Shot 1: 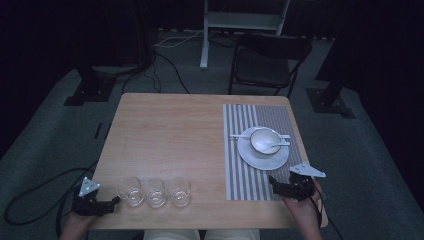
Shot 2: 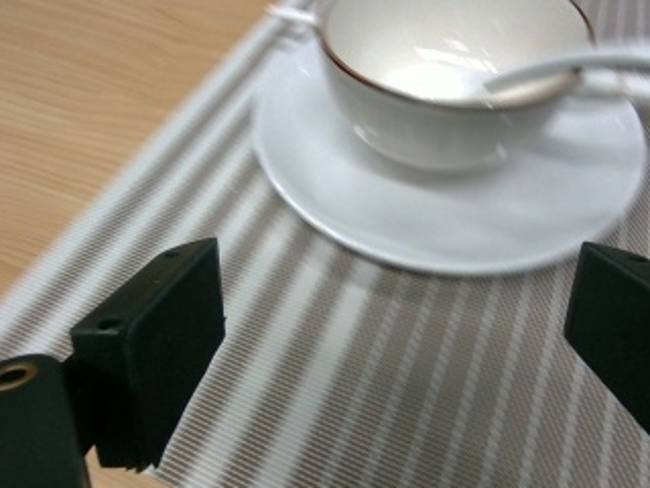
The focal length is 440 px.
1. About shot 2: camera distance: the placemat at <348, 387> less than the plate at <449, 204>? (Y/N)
Y.
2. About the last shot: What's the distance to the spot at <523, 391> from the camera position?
Approx. 16.6 cm.
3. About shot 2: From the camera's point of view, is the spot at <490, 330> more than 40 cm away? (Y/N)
N.
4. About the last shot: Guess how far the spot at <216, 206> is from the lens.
Approx. 22.8 cm.
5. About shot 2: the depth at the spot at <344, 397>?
Approx. 17.0 cm.
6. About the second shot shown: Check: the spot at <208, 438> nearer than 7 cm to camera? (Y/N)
N.
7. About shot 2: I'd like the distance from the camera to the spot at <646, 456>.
Approx. 15.1 cm.
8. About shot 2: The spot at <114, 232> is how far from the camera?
Approx. 22.2 cm.
